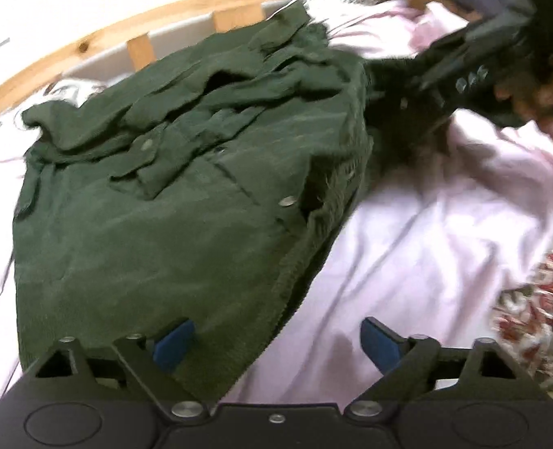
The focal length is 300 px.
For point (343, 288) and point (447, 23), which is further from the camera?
point (447, 23)

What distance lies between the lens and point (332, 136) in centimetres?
31.7

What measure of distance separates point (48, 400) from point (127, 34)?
634 mm

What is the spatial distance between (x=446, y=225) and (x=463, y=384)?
17.9 centimetres

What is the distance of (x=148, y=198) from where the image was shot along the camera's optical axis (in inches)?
10.92

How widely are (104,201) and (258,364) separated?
233mm

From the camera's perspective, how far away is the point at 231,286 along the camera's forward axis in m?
0.198

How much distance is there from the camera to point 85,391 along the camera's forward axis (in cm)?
5.6

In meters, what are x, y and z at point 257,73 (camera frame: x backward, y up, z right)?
(-0.346, 0.187, -0.024)

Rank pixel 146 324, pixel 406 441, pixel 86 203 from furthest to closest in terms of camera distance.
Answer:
pixel 86 203
pixel 146 324
pixel 406 441

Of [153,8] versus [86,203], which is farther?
[153,8]

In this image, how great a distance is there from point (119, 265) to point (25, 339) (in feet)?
0.332

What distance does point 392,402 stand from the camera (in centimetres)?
5.8

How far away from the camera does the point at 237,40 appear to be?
40.1 centimetres

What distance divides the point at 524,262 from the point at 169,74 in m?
0.427

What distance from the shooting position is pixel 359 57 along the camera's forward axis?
397mm

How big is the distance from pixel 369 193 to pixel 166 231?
0.174 metres

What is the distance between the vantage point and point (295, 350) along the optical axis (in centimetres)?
16.6

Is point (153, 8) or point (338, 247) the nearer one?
point (338, 247)

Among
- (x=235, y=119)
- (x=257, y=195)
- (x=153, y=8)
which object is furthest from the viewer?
(x=153, y=8)

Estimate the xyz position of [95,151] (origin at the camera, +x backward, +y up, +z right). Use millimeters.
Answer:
(-325, 95, -223)

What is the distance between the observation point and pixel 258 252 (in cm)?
21.5

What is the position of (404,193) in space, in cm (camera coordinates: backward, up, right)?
(-24.8, 2.8, 11.0)
